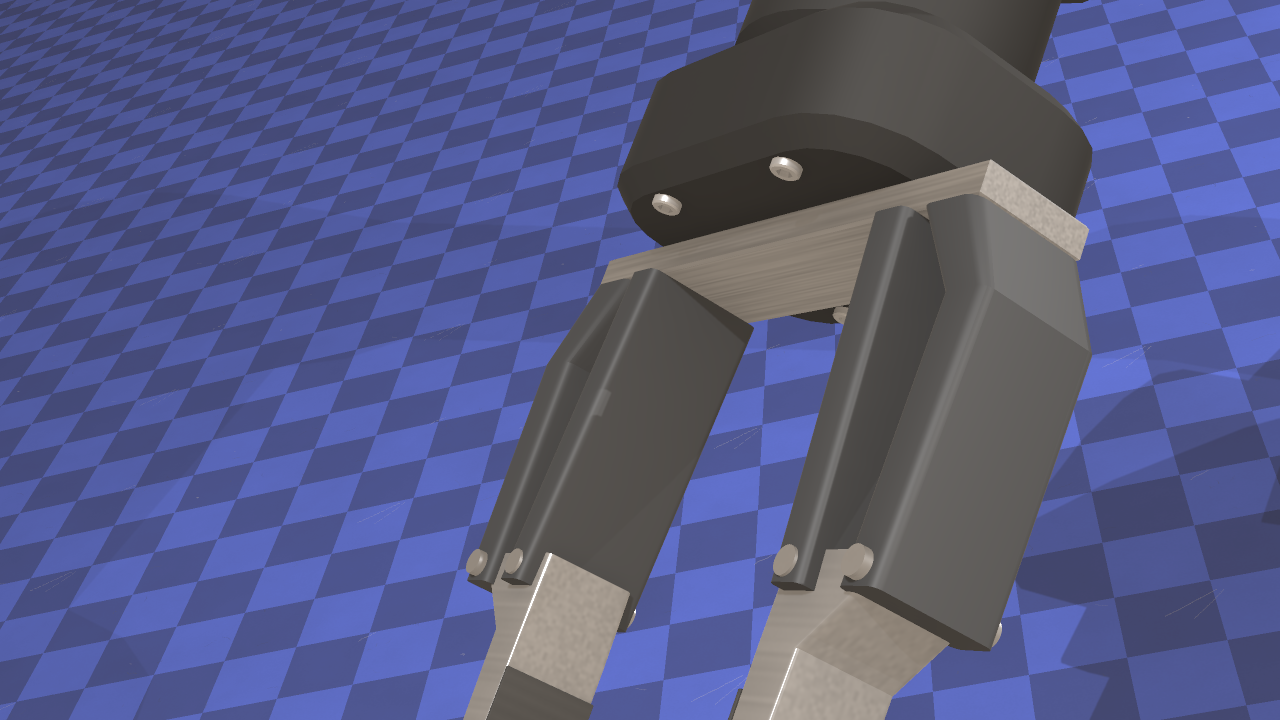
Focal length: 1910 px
- distance camera to the spot at pixel (474,398) (m): 0.968
- closer to viewer the spot at pixel (874,75) vs the spot at pixel (105,163): spot at pixel (874,75)
- spatial distance the spot at pixel (697,198) to the spot at pixel (54,296) (m): 1.039
- depth at the spot at pixel (877,195) (m): 0.286
- the spot at pixel (697,198) z-depth (m): 0.314
- the spot at pixel (636,265) depth (from camera) (m): 0.343
- the spot at pixel (54,296) depth (from camera) (m): 1.273
